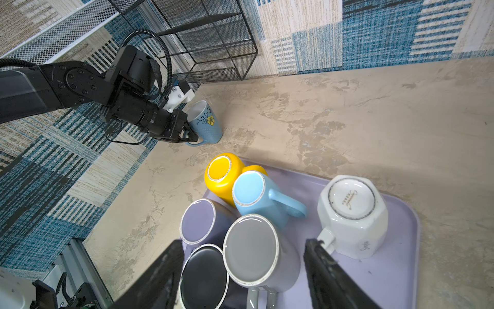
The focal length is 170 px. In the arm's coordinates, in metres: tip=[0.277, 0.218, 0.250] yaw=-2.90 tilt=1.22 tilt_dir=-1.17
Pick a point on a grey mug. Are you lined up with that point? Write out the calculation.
Grey mug: at (251, 251)
Going straight down, the gripper lands at: (307, 290)
Error right in the image ≈ -0.043 m
Error up in the image ≈ 0.029 m
Image right, in the arm's axes = (cos(yaw), sin(yaw)) = (cos(-2.90), sin(-2.90)) = (-0.971, -0.239)
Image up, in the arm's axes = (-sin(yaw), cos(yaw)) = (0.239, -0.971)
Move = error right × image right + error up × image up = -0.043 × (-0.971, -0.239) + 0.029 × (0.239, -0.971) = (0.049, -0.018) m
Goal = tip + move = (0.277, 0.218) + (0.049, -0.018) = (0.326, 0.200) m
Distance to move = √(0.049² + (-0.018)²) = 0.052 m
Lined up (within 0.02 m)? 0.052 ≥ 0.02, so no
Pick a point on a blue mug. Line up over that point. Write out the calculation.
Blue mug: at (211, 129)
Going straight down, the gripper lands at: (307, 290)
Error right in the image ≈ -0.172 m
Error up in the image ≈ 0.344 m
Image right, in the arm's axes = (cos(yaw), sin(yaw)) = (cos(-2.90), sin(-2.90)) = (-0.971, -0.239)
Image up, in the arm's axes = (-sin(yaw), cos(yaw)) = (0.239, -0.971)
Move = error right × image right + error up × image up = -0.172 × (-0.971, -0.239) + 0.344 × (0.239, -0.971) = (0.249, -0.293) m
Goal = tip + move = (0.277, 0.218) + (0.249, -0.293) = (0.526, -0.075) m
Distance to move = √(0.249² + (-0.293)²) = 0.385 m
Lined up before the move (within 0.02 m)? 0.385 ≥ 0.02, so no
